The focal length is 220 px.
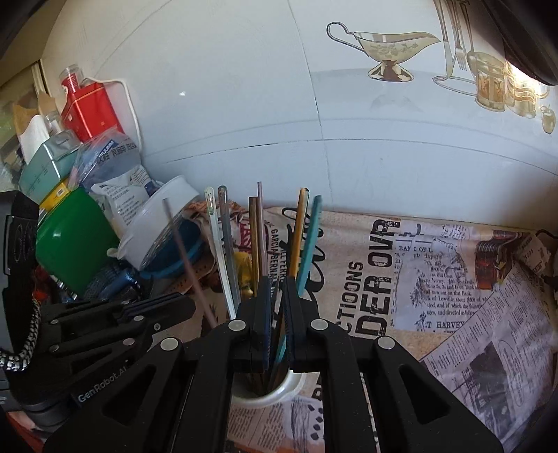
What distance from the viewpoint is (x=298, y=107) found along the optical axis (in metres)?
0.25

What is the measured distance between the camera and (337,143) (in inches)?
10.37

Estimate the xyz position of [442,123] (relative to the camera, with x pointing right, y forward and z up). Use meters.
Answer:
(0.209, 0.179, 0.132)

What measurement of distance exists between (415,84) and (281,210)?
27.1 centimetres

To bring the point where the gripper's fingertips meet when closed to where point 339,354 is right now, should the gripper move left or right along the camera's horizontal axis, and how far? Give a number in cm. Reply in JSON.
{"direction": "right", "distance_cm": 2.1}

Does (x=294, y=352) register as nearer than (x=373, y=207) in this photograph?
Yes

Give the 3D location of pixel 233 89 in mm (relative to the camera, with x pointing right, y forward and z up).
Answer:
(-55, 253, 198)

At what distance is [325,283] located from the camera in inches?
12.10

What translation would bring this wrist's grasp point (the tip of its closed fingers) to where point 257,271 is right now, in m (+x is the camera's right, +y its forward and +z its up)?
(-0.013, 0.047, 0.002)

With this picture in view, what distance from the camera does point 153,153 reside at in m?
0.40

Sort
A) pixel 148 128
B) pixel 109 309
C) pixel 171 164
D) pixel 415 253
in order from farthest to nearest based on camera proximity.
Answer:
pixel 171 164 → pixel 148 128 → pixel 415 253 → pixel 109 309

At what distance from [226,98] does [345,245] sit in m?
0.30

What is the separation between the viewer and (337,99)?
8.67 inches

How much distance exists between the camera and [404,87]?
173 mm

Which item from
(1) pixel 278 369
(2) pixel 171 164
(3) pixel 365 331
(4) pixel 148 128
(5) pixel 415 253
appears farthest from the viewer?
(2) pixel 171 164

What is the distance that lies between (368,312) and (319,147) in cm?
23.5

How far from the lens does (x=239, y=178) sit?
0.37 m

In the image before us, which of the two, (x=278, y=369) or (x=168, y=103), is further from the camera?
(x=168, y=103)

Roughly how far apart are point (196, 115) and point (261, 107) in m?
0.12

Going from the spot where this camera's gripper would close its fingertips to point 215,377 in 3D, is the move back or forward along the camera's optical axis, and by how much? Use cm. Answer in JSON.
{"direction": "back", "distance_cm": 7.7}

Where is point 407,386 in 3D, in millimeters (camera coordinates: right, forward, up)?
(45, 46, -52)

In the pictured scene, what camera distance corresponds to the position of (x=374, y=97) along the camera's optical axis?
0.654 feet

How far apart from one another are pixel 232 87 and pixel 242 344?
1.002 feet

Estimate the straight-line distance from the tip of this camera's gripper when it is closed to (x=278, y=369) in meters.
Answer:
0.09

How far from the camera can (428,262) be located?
27.2cm

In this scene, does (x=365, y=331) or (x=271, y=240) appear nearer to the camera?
(x=365, y=331)

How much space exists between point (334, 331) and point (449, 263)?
0.32 meters
